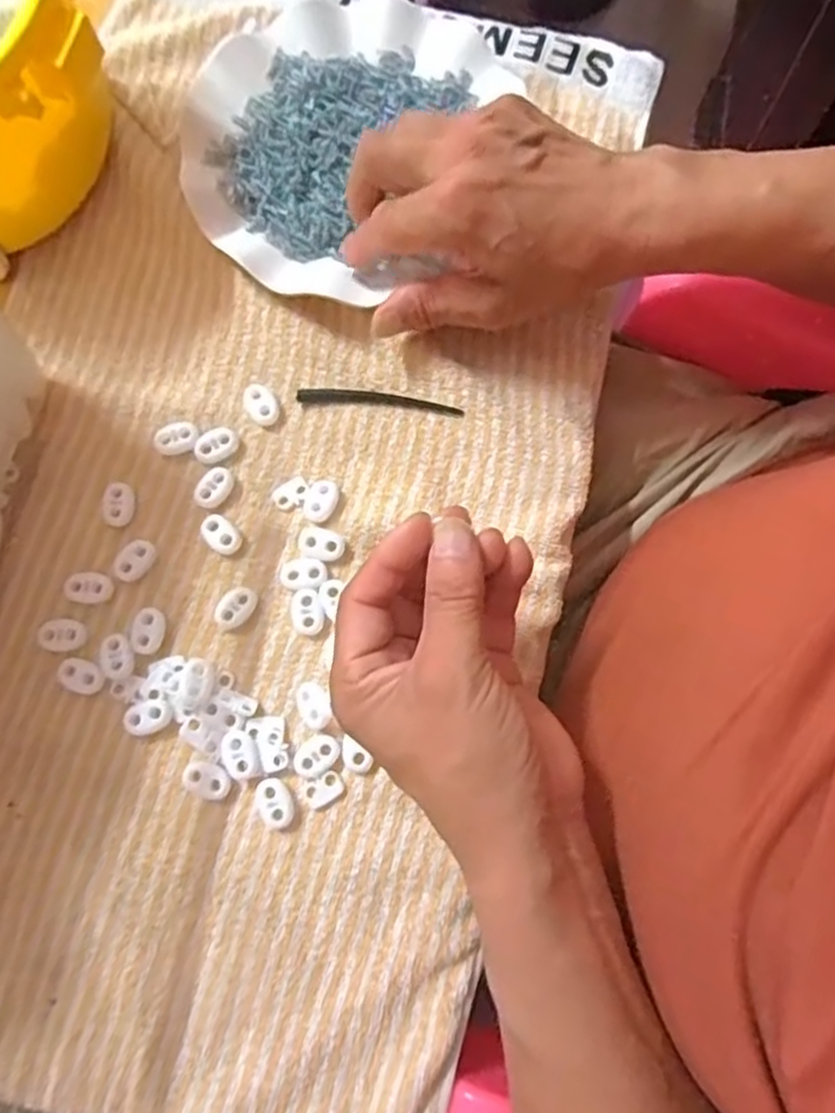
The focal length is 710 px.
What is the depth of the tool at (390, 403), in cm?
37.0
